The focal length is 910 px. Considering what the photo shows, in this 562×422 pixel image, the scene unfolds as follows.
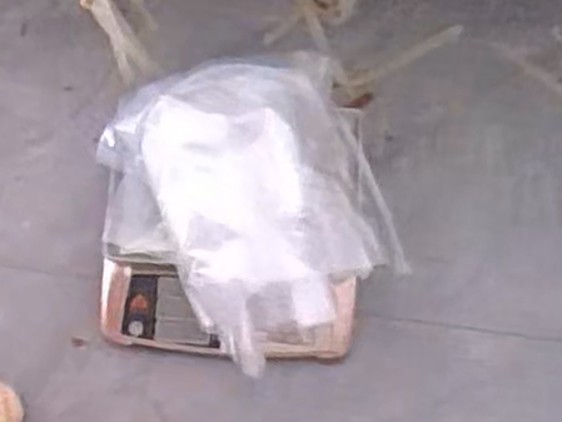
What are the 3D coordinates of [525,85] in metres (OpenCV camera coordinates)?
(0.385, -0.198, 1.457)

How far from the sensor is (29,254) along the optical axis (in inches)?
50.93

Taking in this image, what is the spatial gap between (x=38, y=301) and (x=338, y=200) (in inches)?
17.52

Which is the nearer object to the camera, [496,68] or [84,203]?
[84,203]

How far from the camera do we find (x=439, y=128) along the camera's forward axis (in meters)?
1.433

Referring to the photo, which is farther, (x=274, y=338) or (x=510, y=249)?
(x=510, y=249)

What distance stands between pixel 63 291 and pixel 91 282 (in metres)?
0.043

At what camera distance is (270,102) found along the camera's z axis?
1195 millimetres

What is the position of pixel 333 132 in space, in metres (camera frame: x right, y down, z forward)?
(0.069, -0.104, 1.212)

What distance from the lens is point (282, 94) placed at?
1.200 m

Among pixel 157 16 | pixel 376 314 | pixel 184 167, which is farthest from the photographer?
pixel 157 16

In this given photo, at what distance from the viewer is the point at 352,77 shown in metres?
1.449

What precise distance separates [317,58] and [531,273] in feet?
1.448

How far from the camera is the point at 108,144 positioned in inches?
48.46

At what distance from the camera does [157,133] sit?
1.158m

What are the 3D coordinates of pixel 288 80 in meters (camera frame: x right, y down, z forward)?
(0.009, -0.172, 1.209)

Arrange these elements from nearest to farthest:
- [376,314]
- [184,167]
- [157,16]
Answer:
[184,167] < [376,314] < [157,16]

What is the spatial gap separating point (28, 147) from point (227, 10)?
0.388 m

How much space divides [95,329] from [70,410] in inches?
4.40

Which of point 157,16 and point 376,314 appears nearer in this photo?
point 376,314

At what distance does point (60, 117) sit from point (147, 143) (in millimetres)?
275

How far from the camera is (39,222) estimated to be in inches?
51.68

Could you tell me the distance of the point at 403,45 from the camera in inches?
57.55
